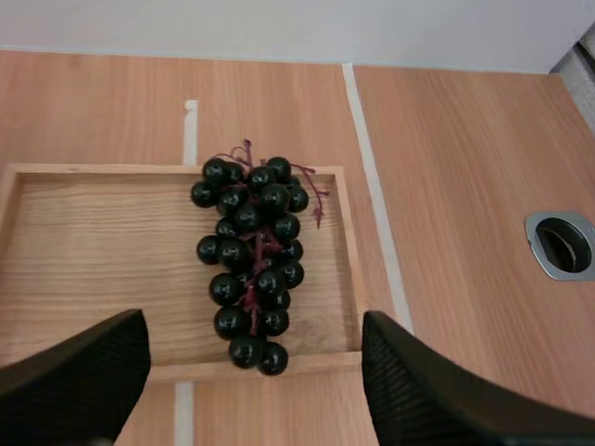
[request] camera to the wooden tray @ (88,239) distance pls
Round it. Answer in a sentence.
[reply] It's roughly 29 cm from the lens.
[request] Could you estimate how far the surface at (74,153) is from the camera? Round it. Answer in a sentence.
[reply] The depth is 33 cm.
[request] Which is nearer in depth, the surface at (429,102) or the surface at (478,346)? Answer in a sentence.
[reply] The surface at (478,346) is closer.
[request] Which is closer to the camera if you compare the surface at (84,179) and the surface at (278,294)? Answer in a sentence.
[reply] The nearer one is the surface at (278,294).
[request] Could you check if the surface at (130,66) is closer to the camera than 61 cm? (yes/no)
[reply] Yes.
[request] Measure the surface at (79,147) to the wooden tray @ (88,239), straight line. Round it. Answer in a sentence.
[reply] It comes to 9 cm.
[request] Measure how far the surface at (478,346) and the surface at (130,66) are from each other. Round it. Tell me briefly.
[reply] Best guess: 40 cm.
